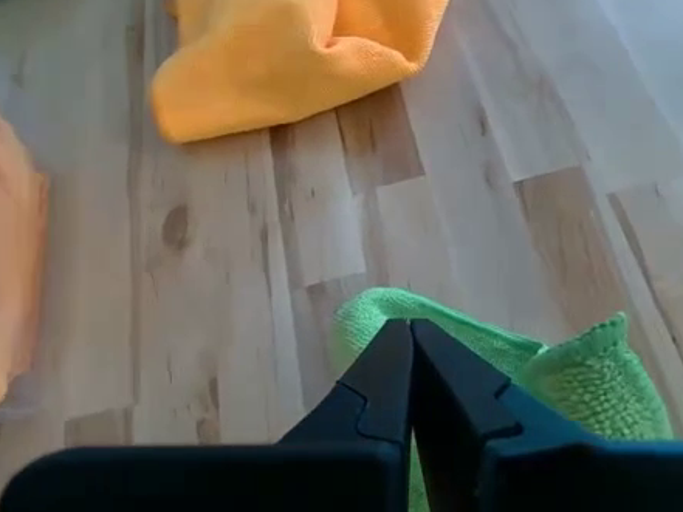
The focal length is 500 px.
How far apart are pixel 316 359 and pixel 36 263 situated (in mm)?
193

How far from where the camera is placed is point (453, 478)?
7.3 centimetres

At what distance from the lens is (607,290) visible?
23.7 cm

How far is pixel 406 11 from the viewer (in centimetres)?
30.2

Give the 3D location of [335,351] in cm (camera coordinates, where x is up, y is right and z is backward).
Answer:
(-4.8, -0.3, -25.0)

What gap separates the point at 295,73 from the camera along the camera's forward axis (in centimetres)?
28.7

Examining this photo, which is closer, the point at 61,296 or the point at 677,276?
the point at 677,276

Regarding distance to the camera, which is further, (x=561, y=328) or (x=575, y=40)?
(x=575, y=40)

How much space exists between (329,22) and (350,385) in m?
0.26

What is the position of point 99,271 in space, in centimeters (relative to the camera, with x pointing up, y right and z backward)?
(-0.9, -14.6, -31.2)

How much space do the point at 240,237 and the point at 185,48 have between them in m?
0.12

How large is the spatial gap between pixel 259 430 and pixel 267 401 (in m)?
0.01

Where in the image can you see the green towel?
[575,381]

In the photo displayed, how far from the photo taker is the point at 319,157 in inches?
12.15

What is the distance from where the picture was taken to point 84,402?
278 mm

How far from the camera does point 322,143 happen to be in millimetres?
312

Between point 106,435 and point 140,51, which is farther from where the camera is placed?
point 140,51

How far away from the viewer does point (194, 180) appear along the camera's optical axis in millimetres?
324
